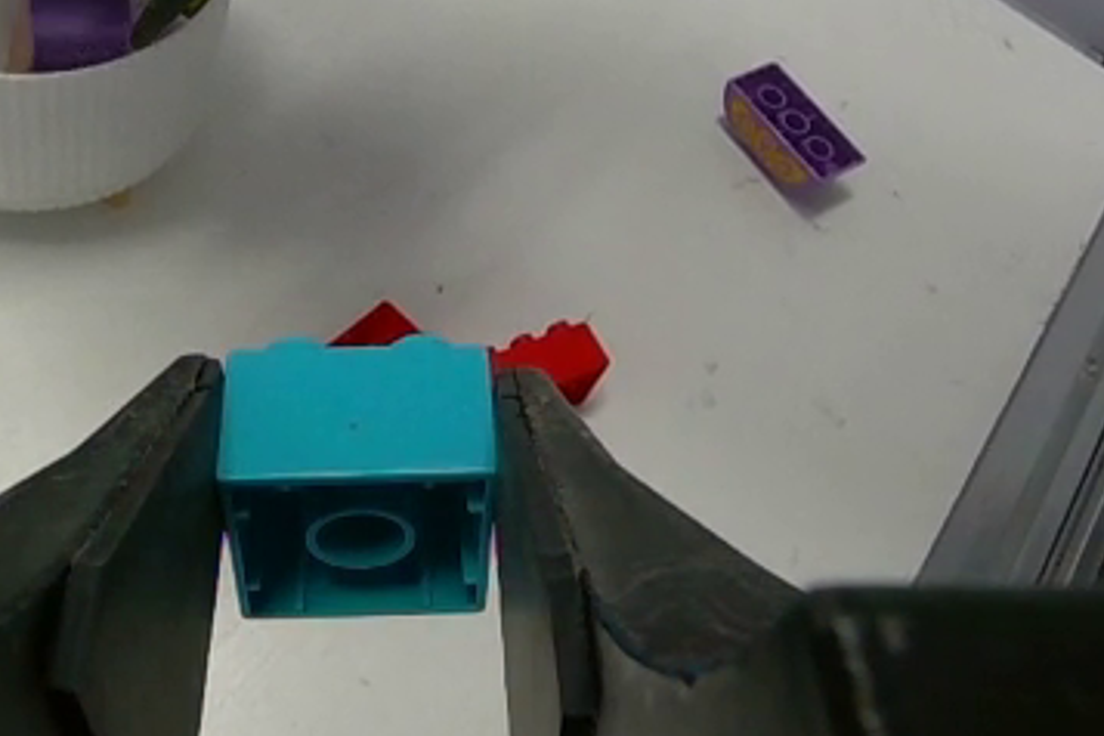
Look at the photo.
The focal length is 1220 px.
[request] If the robot kept only the right half of the image, would the cyan lego at pixel 357,462 still be visible? Format: JSON
[reply] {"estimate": "no"}
[request] Sweeping your eyes across the image from right to left, which do you reach first, the purple brick at pixel 777,122 or the cyan lego at pixel 357,462? Format: JSON
[reply] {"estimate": "the purple brick"}
